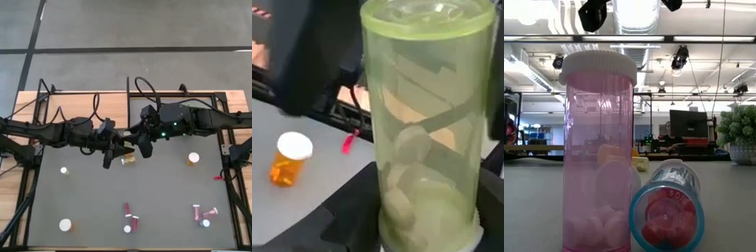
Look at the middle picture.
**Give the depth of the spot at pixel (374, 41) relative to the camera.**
6.2cm

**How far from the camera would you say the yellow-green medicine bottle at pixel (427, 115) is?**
6.5cm

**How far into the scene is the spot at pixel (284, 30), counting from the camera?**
6.1cm

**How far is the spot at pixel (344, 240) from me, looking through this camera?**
6.1cm

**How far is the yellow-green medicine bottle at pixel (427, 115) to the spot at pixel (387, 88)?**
0.9cm

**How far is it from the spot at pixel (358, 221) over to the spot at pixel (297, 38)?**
3.8cm

